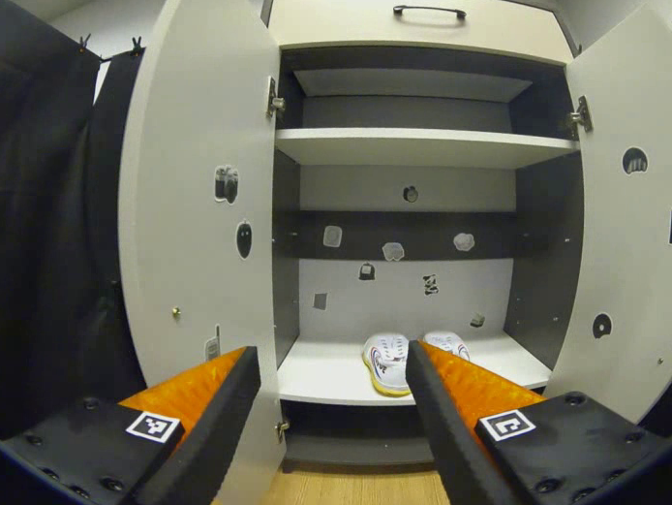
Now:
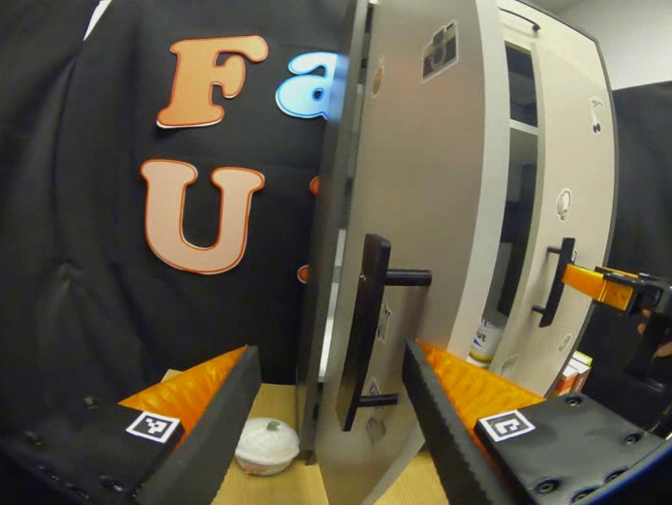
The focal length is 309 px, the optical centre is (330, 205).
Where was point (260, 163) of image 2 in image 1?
hidden
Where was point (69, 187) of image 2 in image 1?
[92, 235]
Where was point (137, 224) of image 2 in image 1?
hidden
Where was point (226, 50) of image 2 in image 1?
hidden
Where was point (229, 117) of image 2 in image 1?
hidden
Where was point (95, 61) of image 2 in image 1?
[106, 122]
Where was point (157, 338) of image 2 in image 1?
hidden
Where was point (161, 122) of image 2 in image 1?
hidden
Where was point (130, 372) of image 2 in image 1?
hidden
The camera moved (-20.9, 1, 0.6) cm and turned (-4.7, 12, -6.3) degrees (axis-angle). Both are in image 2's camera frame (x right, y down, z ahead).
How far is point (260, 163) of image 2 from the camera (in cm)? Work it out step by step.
Match in image 1: hidden, so can't triangulate
Depth ≈ 69.9 cm
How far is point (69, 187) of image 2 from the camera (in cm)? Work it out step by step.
Match in image 1: (92, 235)
Lens distortion: too large to triangulate
Depth ≈ 54.4 cm
